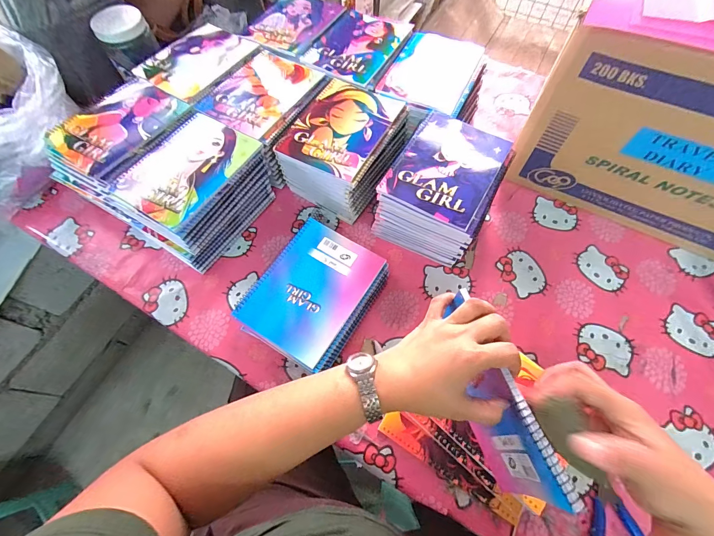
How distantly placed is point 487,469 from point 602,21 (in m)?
0.55

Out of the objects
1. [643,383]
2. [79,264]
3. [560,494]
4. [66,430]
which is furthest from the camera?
[66,430]

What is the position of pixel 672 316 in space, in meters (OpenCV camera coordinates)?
(0.507, 0.078, 0.535)

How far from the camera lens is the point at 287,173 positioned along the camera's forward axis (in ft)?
1.97

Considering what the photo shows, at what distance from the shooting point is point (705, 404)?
1.563 ft

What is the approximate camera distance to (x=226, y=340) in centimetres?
52.5

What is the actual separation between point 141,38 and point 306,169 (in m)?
0.47

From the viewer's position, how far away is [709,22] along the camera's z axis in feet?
1.18

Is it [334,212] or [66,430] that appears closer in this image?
[334,212]

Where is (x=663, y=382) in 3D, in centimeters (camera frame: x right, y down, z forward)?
(45.2, 16.9, 49.2)

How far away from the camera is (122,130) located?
0.57m

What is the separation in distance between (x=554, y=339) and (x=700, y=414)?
20.6 cm

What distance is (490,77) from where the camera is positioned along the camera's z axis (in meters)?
0.80

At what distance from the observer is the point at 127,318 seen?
115.2 centimetres

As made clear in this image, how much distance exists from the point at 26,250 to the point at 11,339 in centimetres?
23.0

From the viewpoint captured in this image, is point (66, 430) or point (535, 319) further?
point (66, 430)

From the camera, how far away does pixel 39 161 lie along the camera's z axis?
62.6 cm

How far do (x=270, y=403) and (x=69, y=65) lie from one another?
789mm

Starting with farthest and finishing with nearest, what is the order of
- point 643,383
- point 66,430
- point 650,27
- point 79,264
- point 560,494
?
point 66,430, point 79,264, point 643,383, point 650,27, point 560,494

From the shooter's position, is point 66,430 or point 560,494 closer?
point 560,494

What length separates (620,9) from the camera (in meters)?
0.39

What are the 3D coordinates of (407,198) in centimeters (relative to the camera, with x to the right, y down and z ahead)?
(7.6, -10.5, 50.2)

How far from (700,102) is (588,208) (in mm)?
238
